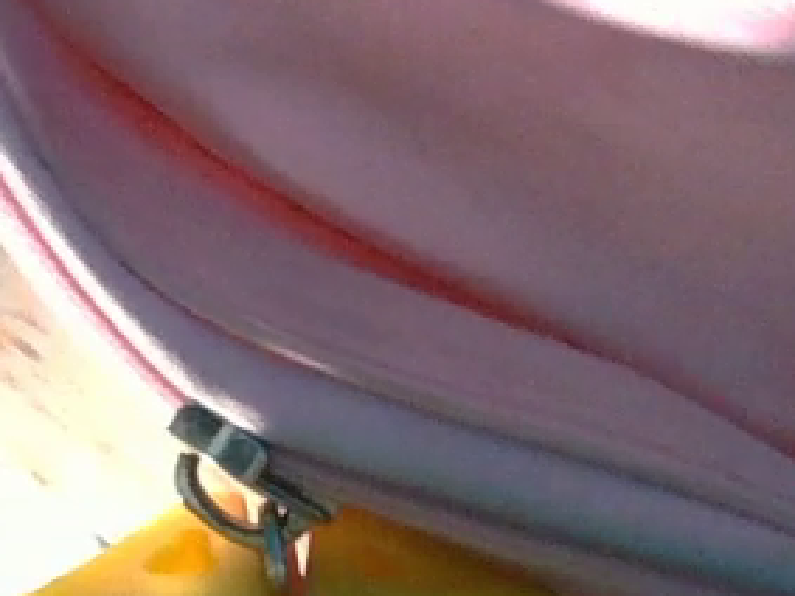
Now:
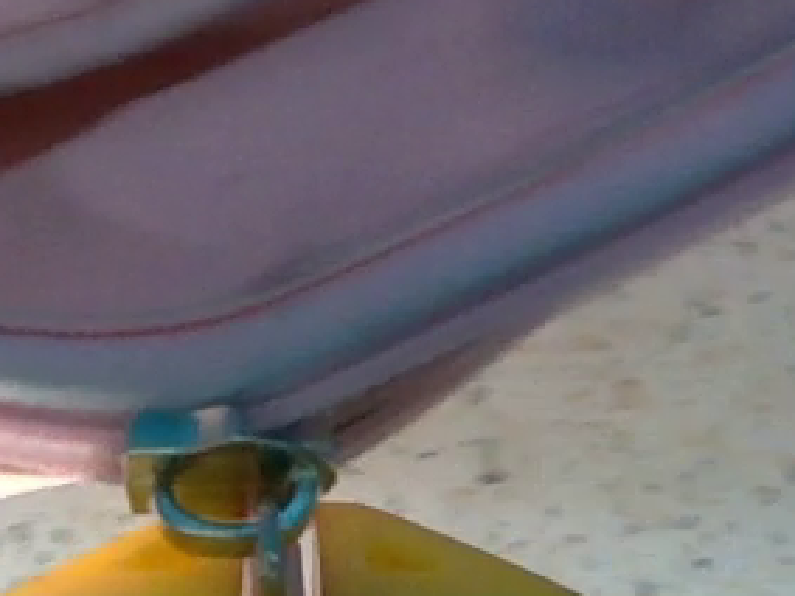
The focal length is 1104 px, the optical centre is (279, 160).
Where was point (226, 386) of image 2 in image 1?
moved
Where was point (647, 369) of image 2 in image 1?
out of view
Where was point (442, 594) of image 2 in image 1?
on the gripper
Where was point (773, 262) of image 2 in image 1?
out of view
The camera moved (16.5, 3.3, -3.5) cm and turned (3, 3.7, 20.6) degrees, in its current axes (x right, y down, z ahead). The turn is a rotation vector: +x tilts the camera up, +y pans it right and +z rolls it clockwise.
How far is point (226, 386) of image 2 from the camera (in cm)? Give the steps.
Match in image 1: it moved, so can't triangulate
Estimated depth ≈ 8.6 cm
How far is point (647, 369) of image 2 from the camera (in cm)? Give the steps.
Match in image 1: out of view, so can't triangulate
Estimated depth ≈ 15.5 cm
